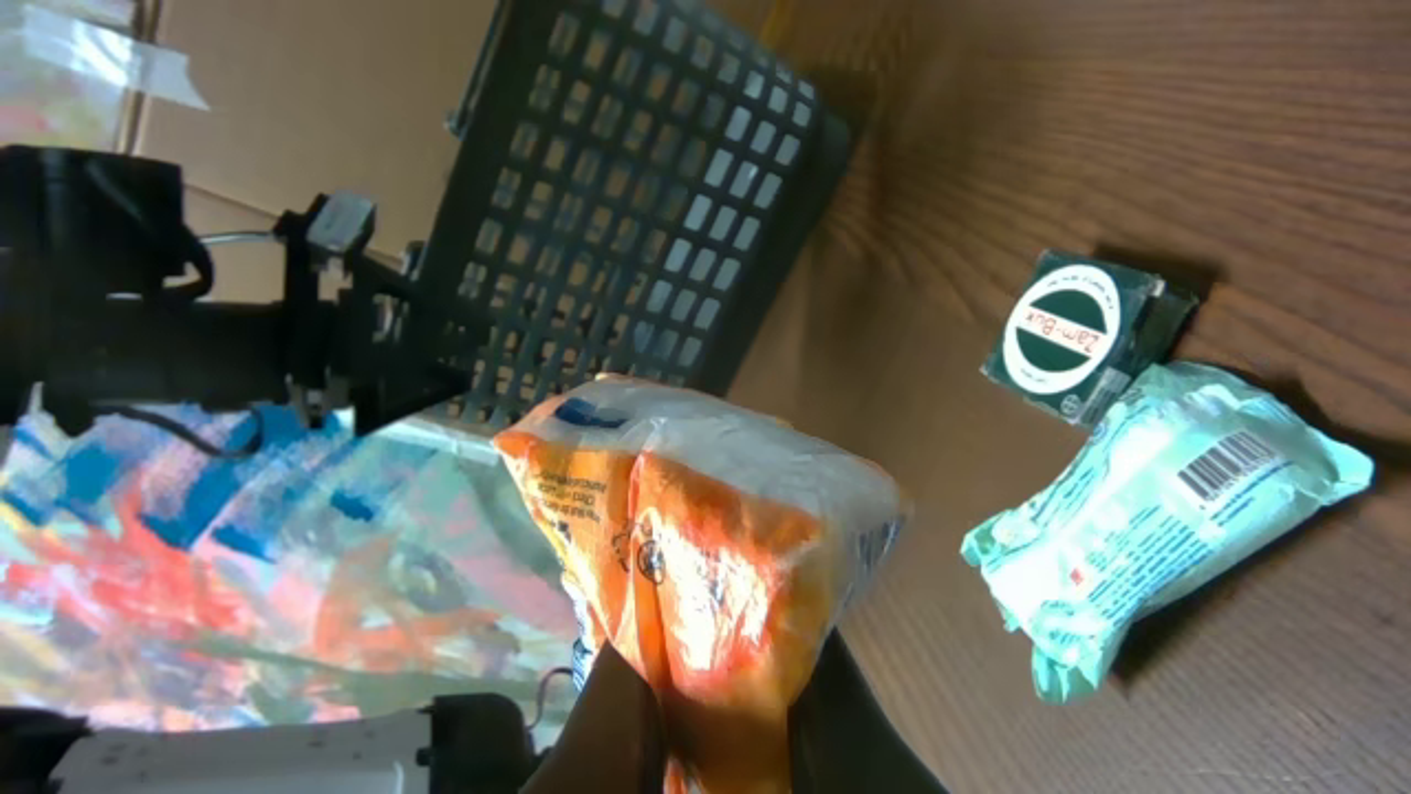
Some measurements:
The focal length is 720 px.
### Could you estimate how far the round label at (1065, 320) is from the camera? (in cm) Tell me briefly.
Looking through the camera, the round label at (1065, 320) is about 29.2 cm away.

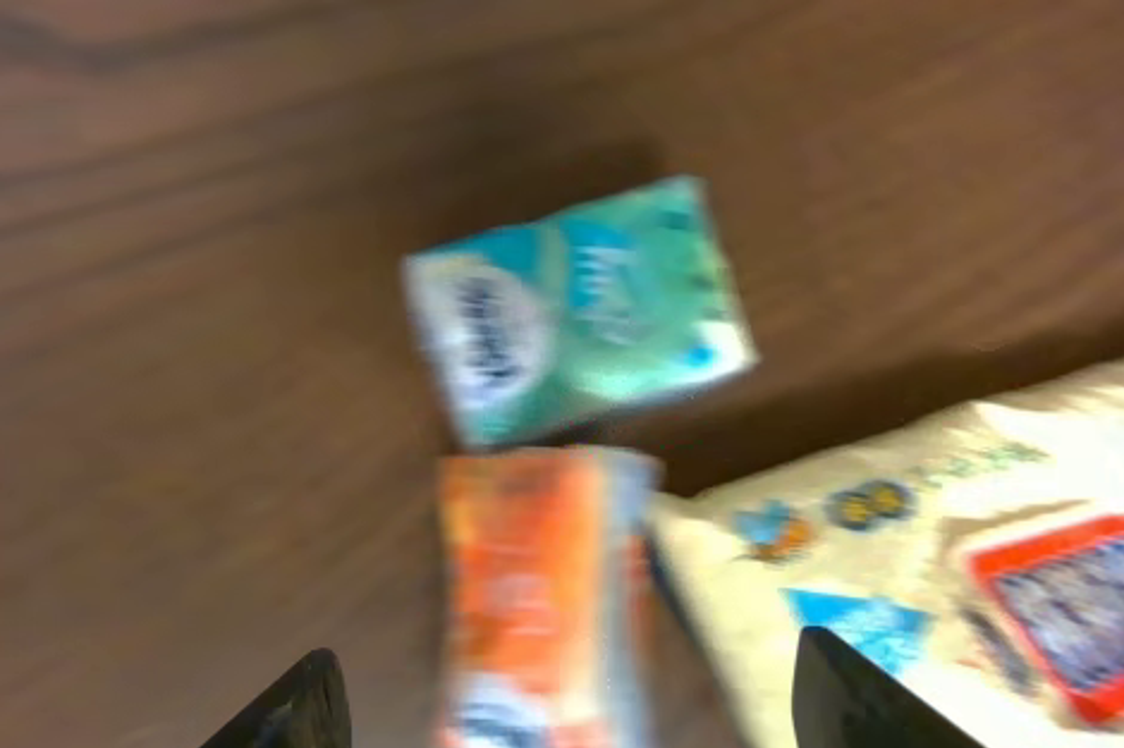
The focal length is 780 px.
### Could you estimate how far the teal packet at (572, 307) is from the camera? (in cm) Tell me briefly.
Looking through the camera, the teal packet at (572, 307) is about 18.6 cm away.

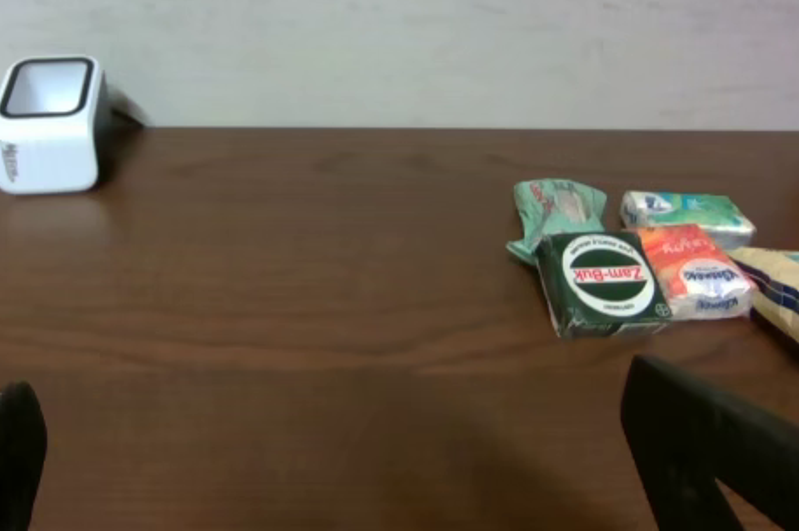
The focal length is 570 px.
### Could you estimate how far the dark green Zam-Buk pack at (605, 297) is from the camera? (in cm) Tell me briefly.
Looking through the camera, the dark green Zam-Buk pack at (605, 297) is about 33.5 cm away.

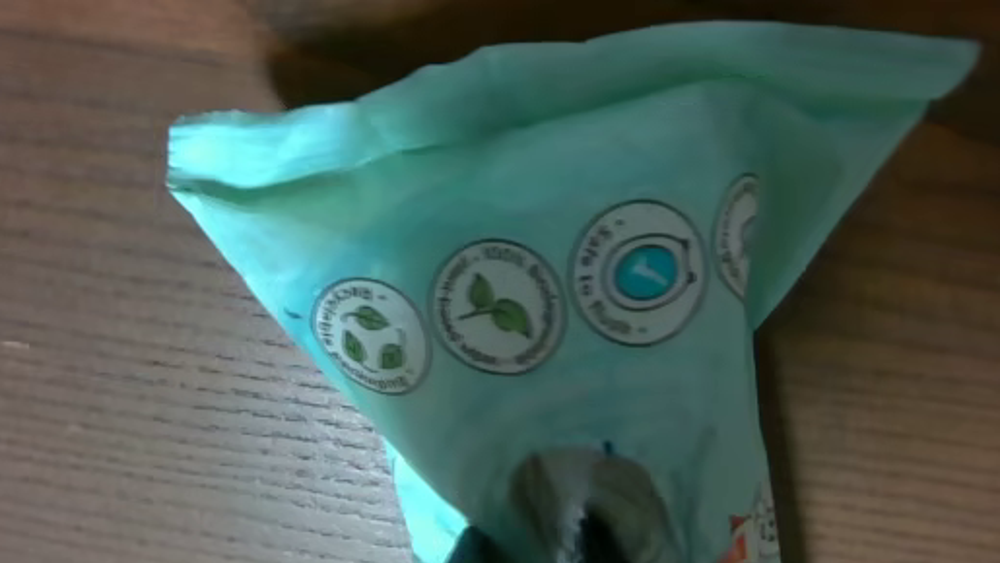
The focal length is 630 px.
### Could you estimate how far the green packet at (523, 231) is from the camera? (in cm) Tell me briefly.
Looking through the camera, the green packet at (523, 231) is about 7.5 cm away.

